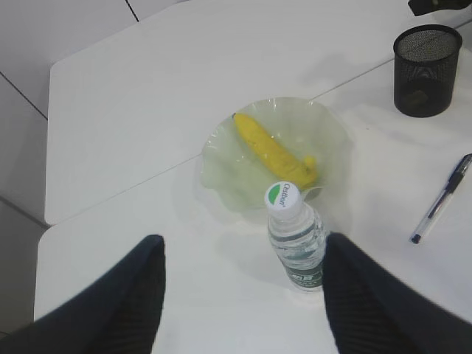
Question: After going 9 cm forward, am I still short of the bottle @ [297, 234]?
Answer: yes

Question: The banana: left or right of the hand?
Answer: For the banana, it's right.

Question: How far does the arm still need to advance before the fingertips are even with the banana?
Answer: 38.7 cm from the fingertips.

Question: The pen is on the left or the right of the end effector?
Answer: The answer is right.

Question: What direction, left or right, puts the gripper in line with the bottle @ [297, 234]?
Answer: Easy: right.

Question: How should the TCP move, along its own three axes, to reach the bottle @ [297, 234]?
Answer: Shift 5.4 cm to the right, 11.0 cm down and 19.5 cm forward.

